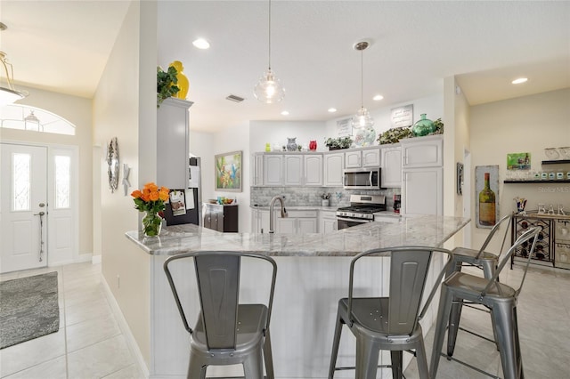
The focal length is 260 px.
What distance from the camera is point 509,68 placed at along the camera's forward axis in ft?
10.8

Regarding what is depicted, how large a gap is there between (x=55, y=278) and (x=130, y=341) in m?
2.58

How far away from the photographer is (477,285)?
1615 mm

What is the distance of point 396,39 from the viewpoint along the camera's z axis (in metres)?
2.65

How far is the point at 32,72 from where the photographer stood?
3.49 m

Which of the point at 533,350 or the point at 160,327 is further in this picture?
the point at 533,350

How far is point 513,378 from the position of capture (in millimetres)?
1426

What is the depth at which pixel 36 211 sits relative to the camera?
417 cm

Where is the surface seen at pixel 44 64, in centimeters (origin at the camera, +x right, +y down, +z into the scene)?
(-304, -158, 327)

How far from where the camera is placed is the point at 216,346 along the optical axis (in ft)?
3.54

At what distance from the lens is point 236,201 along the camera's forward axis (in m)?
6.46

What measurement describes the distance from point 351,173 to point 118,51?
4.08 m

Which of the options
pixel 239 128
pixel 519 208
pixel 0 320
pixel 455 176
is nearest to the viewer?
pixel 0 320

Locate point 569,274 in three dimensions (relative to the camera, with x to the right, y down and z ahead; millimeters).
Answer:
(4223, 1262, 3834)

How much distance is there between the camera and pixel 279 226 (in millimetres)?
5551

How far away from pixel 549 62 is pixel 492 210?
2461 millimetres

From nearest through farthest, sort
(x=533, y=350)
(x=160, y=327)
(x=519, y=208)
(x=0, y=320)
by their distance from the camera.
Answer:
(x=160, y=327) → (x=533, y=350) → (x=0, y=320) → (x=519, y=208)

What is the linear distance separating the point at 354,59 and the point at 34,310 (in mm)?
4496

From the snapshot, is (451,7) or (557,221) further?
(557,221)

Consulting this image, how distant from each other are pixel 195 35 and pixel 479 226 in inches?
212

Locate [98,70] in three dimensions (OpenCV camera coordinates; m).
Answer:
(-2.50, -1.59, 3.46)

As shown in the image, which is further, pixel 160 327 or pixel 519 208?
pixel 519 208

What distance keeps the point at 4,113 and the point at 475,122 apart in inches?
305
